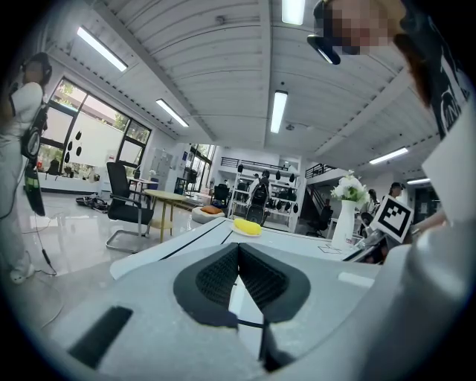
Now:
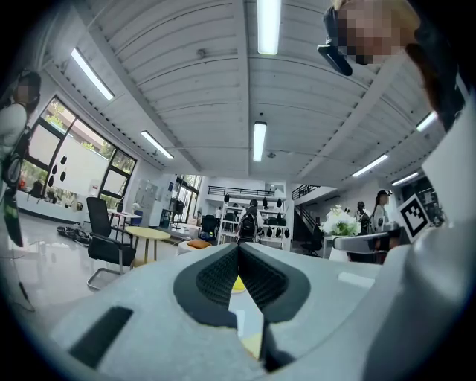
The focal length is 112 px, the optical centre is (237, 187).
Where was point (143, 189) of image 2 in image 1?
[159, 158]
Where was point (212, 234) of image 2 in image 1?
[224, 202]
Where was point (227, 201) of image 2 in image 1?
[240, 171]
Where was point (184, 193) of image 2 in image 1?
[198, 163]
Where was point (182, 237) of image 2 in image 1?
[195, 203]
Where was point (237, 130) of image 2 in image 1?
[256, 99]
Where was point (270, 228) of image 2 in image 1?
[280, 201]
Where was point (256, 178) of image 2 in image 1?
[271, 151]
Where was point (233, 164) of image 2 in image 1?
[248, 135]
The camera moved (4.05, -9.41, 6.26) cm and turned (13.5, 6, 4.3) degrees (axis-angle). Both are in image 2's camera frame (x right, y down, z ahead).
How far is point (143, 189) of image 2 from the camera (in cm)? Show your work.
Same point in image 1: (159, 158)
Lens distortion: too large to triangulate
Depth: about 325.5 cm
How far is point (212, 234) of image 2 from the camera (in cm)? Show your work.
Same point in image 1: (224, 202)
Lens distortion: small
Corrected for the turn = (224, 202) rotated by (-13.5, -6, -4.3) degrees = (213, 232)
Parallax in y = 232 - 234 = -2 px, too small to triangulate
Depth: about 325.6 cm
